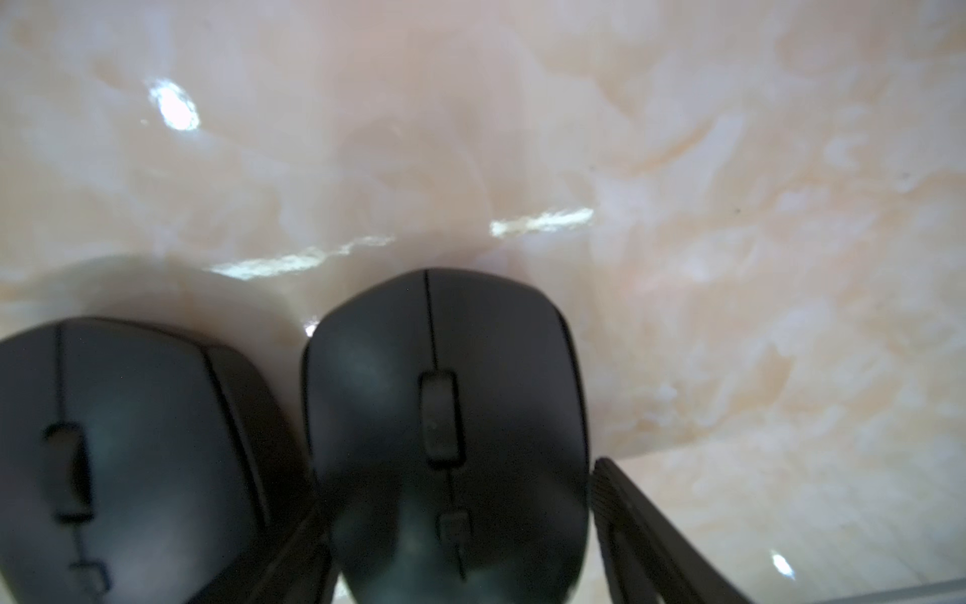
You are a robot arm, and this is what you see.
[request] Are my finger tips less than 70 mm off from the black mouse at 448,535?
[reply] yes
